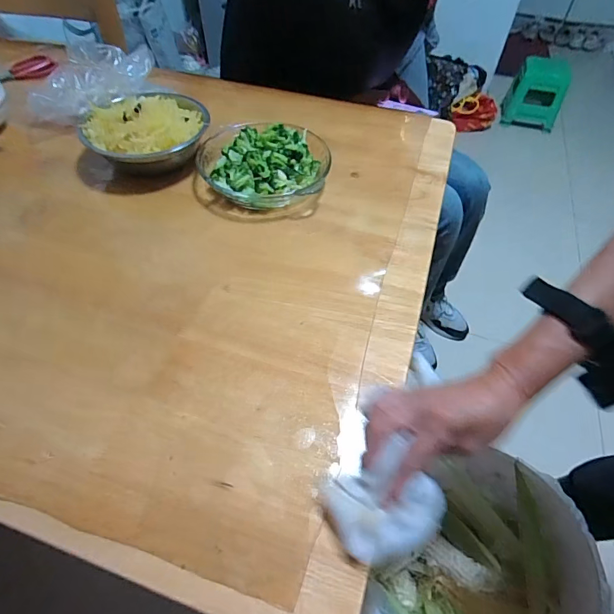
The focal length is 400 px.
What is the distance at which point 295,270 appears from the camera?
1.635 feet

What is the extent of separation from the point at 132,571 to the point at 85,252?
366mm

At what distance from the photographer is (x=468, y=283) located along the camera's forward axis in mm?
2132

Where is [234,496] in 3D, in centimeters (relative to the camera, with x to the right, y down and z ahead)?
(-6.0, 15.8, 33.2)

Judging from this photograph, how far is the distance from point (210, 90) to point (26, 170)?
14.46 inches

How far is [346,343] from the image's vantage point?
431 millimetres

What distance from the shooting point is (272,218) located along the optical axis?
1.826 feet

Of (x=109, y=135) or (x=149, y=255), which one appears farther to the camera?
(x=109, y=135)

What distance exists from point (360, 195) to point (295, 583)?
0.488 metres

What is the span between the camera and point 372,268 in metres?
0.504

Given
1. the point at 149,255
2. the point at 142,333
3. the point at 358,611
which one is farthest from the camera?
the point at 149,255

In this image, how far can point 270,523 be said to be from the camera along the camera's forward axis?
0.321 m

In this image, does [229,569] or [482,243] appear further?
[482,243]

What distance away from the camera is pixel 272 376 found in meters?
0.403

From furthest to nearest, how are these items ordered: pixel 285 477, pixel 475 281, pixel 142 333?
pixel 475 281
pixel 142 333
pixel 285 477

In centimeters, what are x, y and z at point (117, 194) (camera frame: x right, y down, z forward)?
(-28.2, -16.7, 59.3)

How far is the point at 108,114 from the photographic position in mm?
609

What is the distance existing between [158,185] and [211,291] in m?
0.253

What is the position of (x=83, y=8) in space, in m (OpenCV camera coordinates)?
(-0.564, -0.753, 1.005)

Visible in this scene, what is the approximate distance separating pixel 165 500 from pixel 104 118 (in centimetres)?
54.5

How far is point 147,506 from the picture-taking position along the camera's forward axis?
0.323 meters

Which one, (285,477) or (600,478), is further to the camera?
(600,478)

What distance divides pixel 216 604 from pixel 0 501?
0.648 feet
